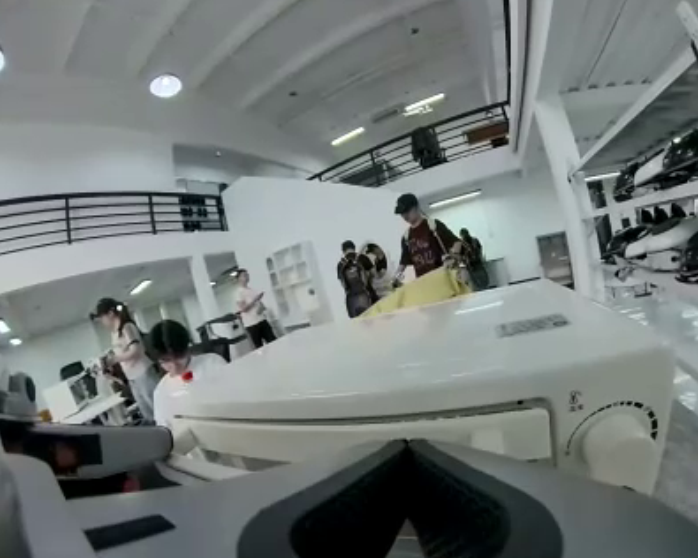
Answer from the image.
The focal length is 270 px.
Range to the surface at [363, 166]? Answer in cm. Answer in JSON.
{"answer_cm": 564}

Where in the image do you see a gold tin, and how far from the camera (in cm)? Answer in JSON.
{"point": null, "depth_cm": null}

Is the surface at [543, 189] less than 310 cm out from the lens? Answer in JSON.
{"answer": false}

How far does the camera sit from the round dial? Answer in cm. Answer in JSON.
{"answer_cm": 7}

